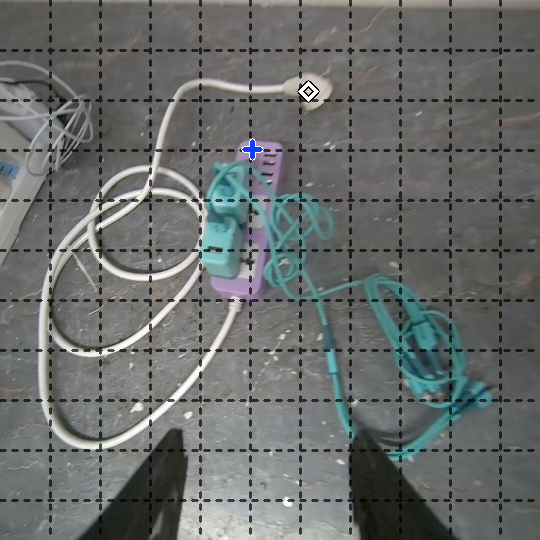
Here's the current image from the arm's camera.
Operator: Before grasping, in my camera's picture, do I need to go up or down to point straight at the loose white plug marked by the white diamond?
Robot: Up.
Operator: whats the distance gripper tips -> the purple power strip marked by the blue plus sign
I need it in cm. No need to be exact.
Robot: 29 cm.
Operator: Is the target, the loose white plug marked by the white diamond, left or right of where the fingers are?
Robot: Right.
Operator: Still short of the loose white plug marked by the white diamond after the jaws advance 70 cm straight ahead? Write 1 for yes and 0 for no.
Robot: 0
